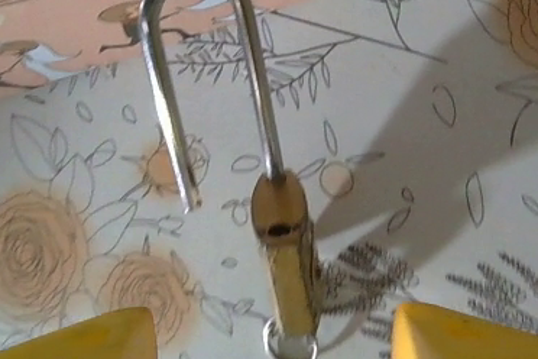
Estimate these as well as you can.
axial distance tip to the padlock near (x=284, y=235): 25 mm
